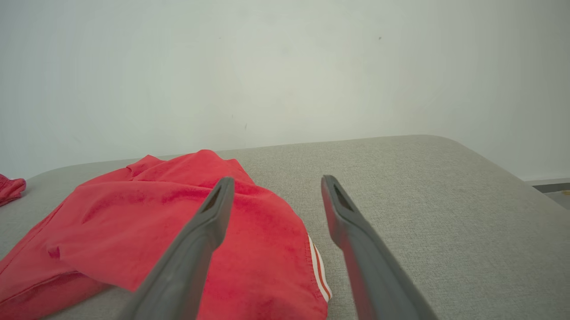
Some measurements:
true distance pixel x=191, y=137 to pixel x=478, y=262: 72.5 cm.
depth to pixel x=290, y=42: 57.3 cm.
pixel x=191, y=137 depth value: 69.5 cm.
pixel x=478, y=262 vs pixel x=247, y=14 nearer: Pixel x=478, y=262.
